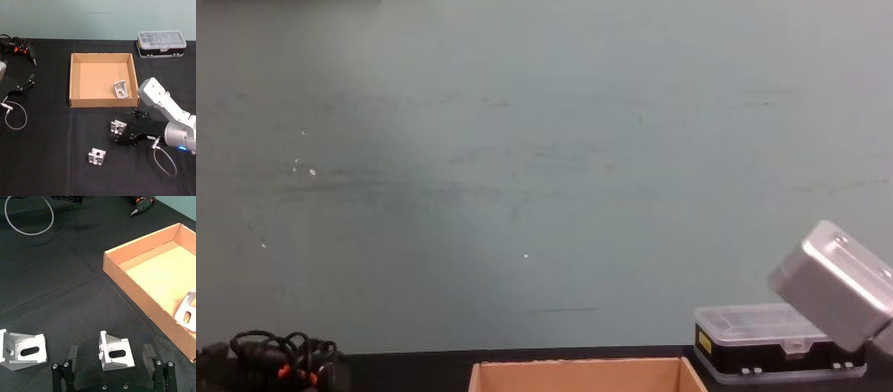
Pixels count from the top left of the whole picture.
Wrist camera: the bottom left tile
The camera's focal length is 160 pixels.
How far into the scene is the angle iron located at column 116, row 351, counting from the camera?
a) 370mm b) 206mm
b
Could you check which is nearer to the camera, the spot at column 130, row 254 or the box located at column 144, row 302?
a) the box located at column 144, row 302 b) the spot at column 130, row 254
a
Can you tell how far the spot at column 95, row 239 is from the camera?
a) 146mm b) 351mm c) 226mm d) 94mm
b
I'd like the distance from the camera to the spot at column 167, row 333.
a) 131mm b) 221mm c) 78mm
b
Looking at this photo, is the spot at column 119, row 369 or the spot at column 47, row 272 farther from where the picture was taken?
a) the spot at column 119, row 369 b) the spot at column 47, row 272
b
